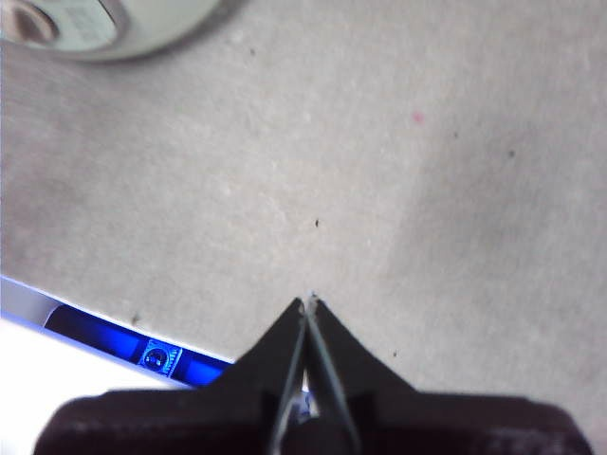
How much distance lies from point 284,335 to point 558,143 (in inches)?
15.18

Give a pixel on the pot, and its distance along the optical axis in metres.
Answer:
(105, 23), 0.300 metres

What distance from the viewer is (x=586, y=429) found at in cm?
35.0

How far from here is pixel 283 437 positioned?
8.3 cm

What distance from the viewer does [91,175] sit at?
14.11 inches

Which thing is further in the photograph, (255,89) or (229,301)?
(255,89)

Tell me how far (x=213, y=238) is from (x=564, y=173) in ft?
1.039

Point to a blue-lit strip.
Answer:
(143, 355)

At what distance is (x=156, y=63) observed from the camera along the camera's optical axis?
0.381 metres

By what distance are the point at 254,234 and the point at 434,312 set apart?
165 mm

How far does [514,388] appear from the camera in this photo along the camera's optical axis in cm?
35.2

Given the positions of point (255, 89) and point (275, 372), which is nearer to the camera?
point (275, 372)

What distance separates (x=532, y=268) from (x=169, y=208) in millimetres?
314

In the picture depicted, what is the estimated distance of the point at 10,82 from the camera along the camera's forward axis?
0.367 meters

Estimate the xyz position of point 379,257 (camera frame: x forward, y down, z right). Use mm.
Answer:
(363, 27, 59)

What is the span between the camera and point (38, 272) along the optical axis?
341 millimetres

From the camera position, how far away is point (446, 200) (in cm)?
37.6

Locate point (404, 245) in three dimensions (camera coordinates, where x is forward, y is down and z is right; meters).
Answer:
(0.367, 0.016, 0.080)

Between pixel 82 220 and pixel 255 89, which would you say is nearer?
pixel 82 220
